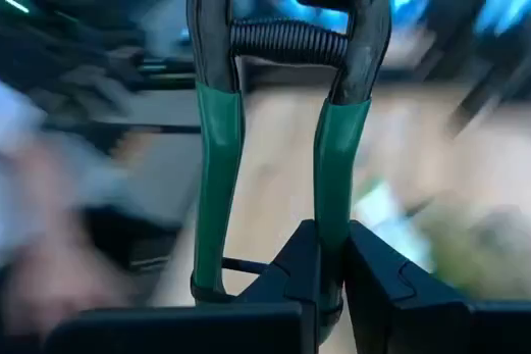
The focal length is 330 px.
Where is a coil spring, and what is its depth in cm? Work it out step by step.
Position in the image: (284, 41)
Endpoints: (231, 37), (347, 46)
Span in the image = √((347 - 231)² + (46 - 37)²) = 116 px
Actual span ≈ 2.7 cm
Distance = focal length · actual span / span in the image = 330 · 2.7 / 116 = 7.7 cm
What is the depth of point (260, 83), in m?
0.664
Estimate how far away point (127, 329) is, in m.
0.034
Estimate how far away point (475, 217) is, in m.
0.427
